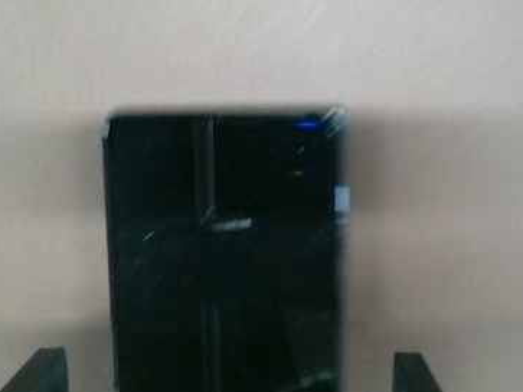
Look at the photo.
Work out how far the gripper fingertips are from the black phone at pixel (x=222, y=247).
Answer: Roughly 3.5 centimetres.
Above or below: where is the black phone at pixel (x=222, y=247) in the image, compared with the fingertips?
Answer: Above.
